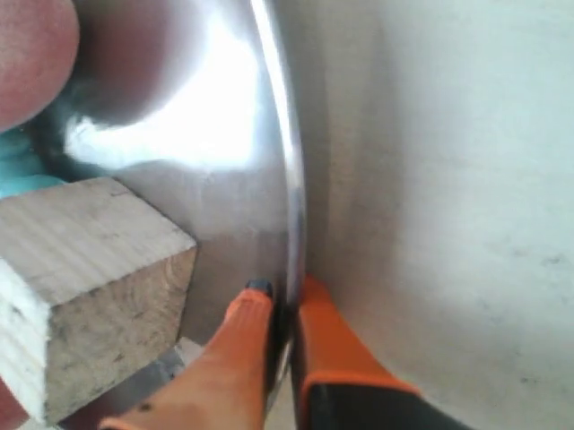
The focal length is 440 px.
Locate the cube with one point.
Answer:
(82, 287)

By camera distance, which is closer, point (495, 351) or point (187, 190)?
point (495, 351)

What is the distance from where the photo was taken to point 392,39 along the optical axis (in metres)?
0.10

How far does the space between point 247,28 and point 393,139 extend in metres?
0.04

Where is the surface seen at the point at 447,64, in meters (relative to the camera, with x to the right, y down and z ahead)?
(0.034, -0.028, 0.094)

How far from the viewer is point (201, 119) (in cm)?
12.2

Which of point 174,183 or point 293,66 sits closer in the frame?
point 293,66

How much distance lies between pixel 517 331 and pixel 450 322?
0.045 ft

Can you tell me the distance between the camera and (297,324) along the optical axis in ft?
0.31

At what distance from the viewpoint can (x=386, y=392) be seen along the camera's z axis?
6.7 cm

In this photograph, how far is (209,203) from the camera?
0.423 feet

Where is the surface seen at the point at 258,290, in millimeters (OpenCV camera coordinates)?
(-7, 23, 108)

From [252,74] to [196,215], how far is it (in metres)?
0.05

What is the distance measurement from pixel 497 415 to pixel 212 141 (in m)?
0.10

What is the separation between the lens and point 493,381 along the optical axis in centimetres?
10.0

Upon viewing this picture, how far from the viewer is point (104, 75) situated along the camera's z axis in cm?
13.7

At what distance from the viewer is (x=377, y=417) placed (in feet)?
0.20

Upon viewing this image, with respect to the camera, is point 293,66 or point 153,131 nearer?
point 293,66
